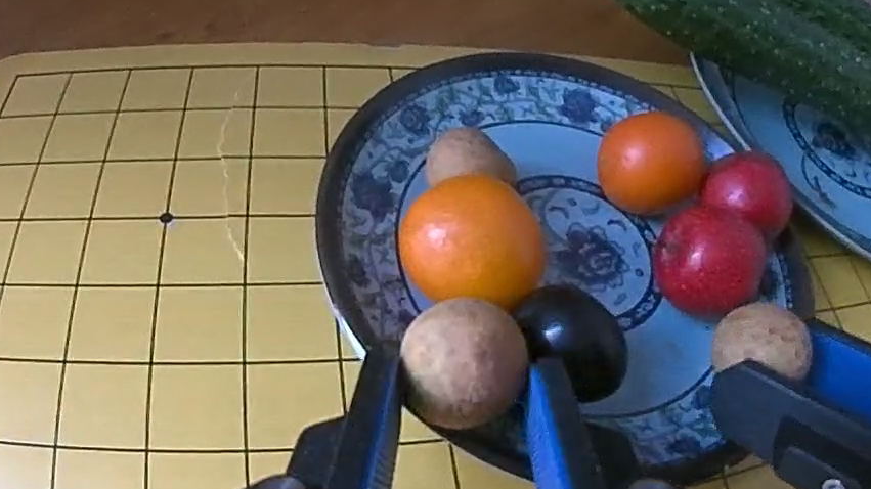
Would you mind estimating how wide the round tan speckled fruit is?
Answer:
2.4 cm
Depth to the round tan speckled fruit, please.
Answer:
11.2 cm
